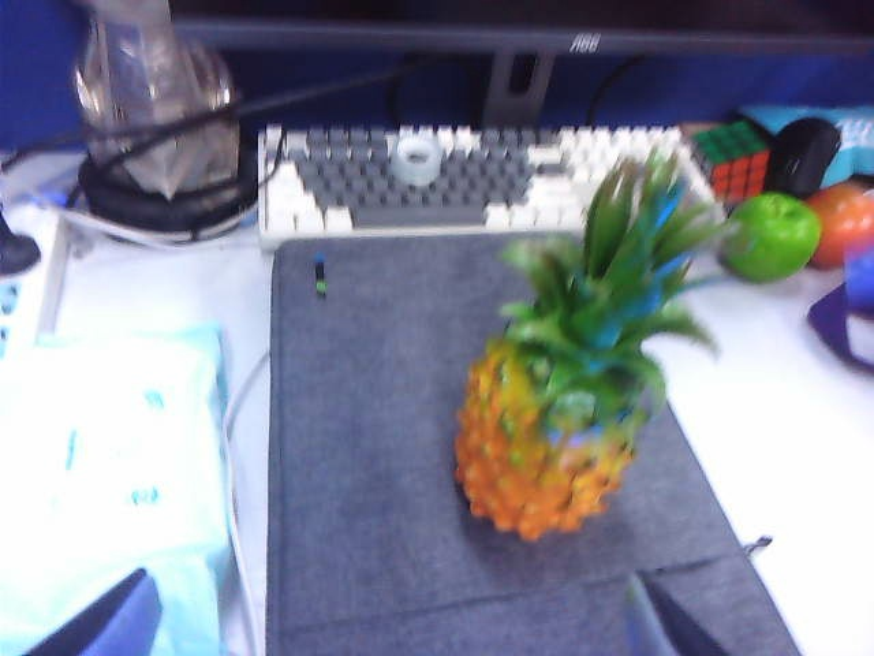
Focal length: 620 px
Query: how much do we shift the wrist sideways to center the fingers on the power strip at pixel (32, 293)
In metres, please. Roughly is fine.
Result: 0.28 metres to the left
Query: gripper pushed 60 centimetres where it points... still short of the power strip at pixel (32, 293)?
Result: nope
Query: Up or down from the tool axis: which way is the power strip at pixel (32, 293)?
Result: down
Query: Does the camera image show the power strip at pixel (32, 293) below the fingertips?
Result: nope
